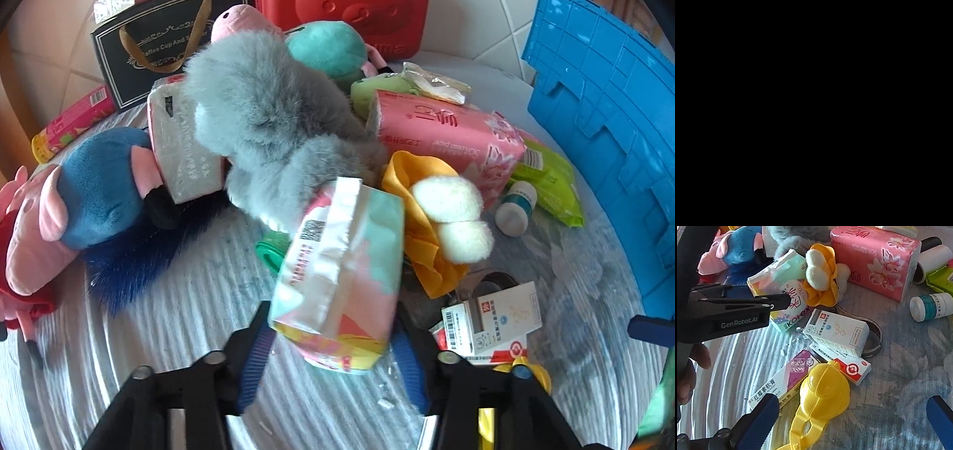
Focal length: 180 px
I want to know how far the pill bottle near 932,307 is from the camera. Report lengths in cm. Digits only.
18.7
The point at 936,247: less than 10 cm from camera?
nope
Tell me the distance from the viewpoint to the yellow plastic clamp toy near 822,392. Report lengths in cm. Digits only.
15.6
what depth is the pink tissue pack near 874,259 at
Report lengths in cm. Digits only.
20.0
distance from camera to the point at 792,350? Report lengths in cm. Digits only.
23.9
